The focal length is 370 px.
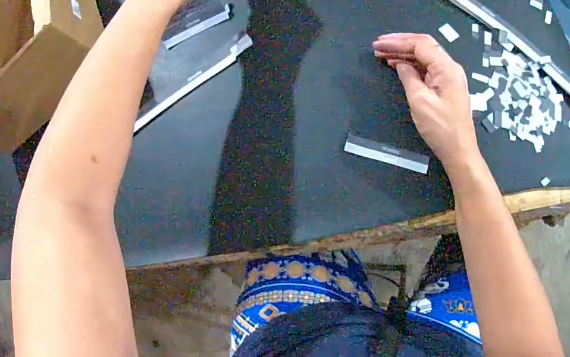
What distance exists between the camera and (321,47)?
14.84 inches

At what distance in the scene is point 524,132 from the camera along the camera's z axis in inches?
12.68

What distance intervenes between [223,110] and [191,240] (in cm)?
14.5

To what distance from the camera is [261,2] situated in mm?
401

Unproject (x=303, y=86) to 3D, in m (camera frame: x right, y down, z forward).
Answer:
(0.020, -0.097, 0.376)

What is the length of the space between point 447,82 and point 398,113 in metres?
0.071

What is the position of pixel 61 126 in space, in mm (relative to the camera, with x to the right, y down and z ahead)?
(-160, -41, 226)

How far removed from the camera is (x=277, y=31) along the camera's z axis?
0.390 m

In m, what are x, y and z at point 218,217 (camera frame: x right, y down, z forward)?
(-0.069, 0.040, 0.372)

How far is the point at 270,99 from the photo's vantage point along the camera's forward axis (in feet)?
1.253

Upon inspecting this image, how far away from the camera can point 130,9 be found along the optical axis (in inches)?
10.74

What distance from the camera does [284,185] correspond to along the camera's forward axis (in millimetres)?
369

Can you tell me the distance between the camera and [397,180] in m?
0.346

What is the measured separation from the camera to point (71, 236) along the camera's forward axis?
20.2cm
